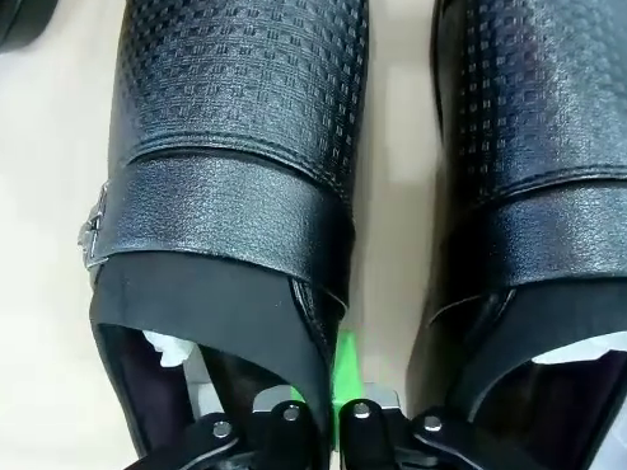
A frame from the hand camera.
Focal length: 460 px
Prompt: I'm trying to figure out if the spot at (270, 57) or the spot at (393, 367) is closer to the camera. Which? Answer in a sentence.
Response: Measured from the camera, the closer of the spot at (270, 57) and the spot at (393, 367) is the spot at (270, 57).

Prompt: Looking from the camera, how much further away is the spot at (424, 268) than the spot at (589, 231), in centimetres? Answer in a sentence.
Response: With the spot at (589, 231) set to zero depth, the spot at (424, 268) sits at 10.0 centimeters.

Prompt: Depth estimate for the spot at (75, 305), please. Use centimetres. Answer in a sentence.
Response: The spot at (75, 305) appears at a camera distance of 20.9 centimeters.

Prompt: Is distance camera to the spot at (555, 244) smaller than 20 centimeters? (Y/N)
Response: Y

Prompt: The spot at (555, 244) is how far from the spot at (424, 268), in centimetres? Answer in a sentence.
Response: The straight-line distance between the spot at (424, 268) and the spot at (555, 244) is 9.8 centimeters.

